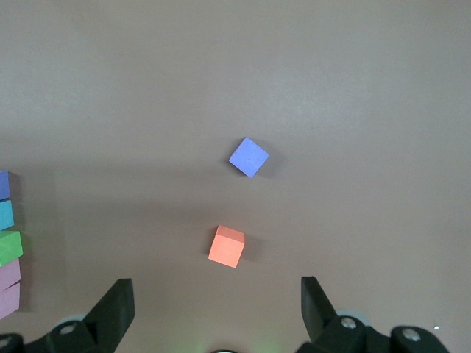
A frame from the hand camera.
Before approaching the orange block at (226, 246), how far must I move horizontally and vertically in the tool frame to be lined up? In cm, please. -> left: 0.9, down: 13.6
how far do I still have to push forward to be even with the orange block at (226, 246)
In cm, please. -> 42.5
